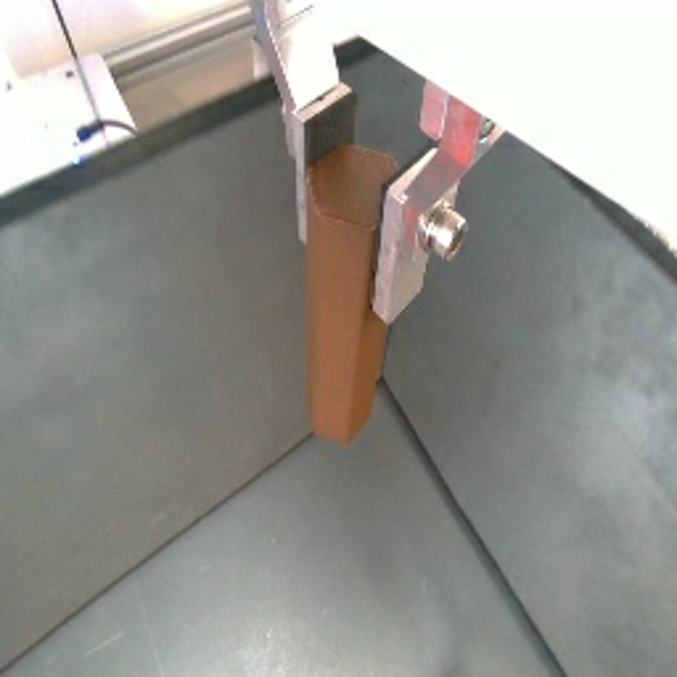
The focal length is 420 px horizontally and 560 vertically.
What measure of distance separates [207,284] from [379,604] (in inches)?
9.19

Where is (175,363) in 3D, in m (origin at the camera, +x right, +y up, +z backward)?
(-0.119, -0.013, -0.318)

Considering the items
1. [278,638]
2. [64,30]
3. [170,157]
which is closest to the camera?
[170,157]

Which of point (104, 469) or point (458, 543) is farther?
point (458, 543)

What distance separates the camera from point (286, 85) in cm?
12.5

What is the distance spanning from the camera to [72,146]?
44.5 centimetres

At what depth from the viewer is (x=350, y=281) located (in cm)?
13.7

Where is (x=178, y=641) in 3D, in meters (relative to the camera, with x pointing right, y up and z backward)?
(-0.116, -0.172, -0.315)

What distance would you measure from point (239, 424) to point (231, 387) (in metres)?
0.026

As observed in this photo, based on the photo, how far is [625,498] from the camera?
0.943 ft

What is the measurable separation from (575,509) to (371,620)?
6.55 inches

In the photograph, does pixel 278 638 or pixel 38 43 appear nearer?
pixel 278 638

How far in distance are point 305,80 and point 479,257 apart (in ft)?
0.866

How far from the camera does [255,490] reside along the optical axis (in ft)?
1.193

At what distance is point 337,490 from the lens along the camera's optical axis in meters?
0.366

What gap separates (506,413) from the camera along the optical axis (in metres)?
0.334

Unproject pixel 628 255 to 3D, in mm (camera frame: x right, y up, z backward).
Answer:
(212, 46, -292)

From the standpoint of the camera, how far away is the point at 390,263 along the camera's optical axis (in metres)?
0.123

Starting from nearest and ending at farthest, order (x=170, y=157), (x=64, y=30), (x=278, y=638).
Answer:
(x=170, y=157)
(x=278, y=638)
(x=64, y=30)

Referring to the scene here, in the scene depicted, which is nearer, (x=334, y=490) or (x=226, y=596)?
(x=226, y=596)

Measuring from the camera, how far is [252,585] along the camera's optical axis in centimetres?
33.2

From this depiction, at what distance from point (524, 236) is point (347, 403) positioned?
0.756ft

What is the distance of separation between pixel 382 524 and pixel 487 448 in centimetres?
10.1
